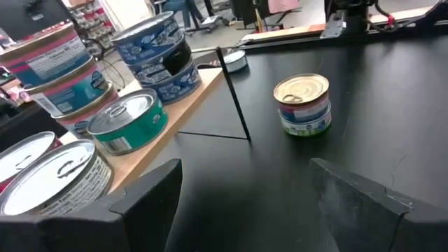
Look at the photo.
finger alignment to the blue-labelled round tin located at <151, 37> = left: 9.5cm, then up: 6.5cm
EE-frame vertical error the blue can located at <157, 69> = up: 2.8cm
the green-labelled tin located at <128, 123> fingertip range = 16.3cm
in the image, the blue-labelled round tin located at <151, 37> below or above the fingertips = above
